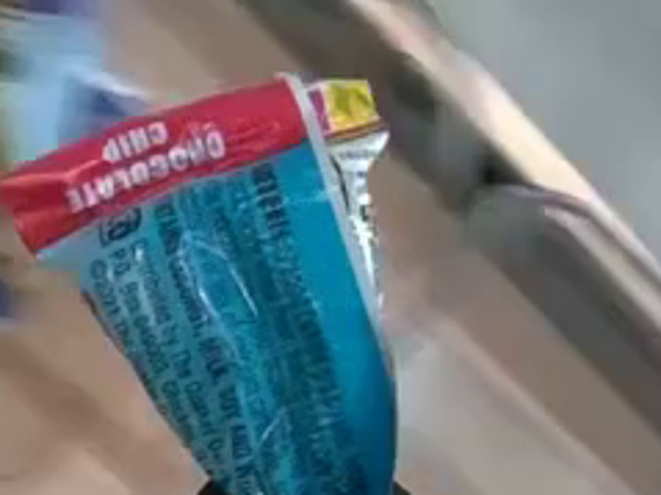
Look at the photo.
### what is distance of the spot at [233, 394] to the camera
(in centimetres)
Maybe 8.4 centimetres.

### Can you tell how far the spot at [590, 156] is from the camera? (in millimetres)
That's 1404 millimetres.

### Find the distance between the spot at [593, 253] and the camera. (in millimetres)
I'd estimate 302 millimetres.

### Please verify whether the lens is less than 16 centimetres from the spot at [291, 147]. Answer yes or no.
Yes

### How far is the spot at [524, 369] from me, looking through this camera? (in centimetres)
It's about 32.6 centimetres away.

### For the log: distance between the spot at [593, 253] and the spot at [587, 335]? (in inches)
Roughly 1.5 inches in a straight line.

